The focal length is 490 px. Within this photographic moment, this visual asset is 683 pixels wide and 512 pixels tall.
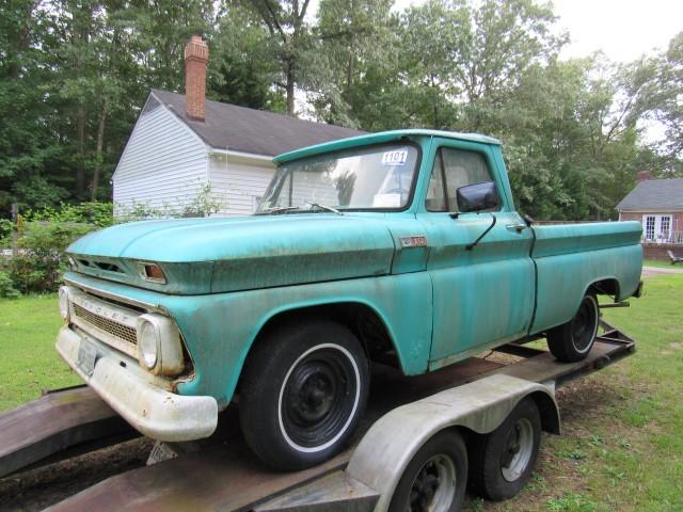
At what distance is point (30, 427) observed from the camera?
274 centimetres

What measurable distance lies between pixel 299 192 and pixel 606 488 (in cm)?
278

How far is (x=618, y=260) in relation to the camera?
4.50 m

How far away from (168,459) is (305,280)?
119 cm

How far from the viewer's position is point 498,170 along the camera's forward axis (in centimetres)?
360

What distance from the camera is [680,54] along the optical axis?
38156mm

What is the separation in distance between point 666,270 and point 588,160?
88.3ft

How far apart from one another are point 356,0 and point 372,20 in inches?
47.9

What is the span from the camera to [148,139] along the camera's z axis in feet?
58.2

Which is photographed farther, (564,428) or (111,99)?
(111,99)

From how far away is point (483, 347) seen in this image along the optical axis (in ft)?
10.5

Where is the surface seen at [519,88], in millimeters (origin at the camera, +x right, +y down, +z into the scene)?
(10026, -9484, 27516)

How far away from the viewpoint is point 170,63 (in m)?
26.3

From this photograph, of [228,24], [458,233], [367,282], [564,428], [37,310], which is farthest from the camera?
[228,24]

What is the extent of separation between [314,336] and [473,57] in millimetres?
28506

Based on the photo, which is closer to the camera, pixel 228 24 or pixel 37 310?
pixel 37 310

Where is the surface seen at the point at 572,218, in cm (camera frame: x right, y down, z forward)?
(1667, -273, 3519)

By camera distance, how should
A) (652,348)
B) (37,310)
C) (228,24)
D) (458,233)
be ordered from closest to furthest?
(458,233) → (652,348) → (37,310) → (228,24)

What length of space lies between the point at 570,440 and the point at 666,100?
46477 millimetres

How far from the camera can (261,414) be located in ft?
6.88

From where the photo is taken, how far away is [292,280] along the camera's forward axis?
2.22 meters

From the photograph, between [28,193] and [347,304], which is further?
[28,193]

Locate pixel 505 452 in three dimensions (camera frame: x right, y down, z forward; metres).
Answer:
(0.98, 1.18, 2.92)
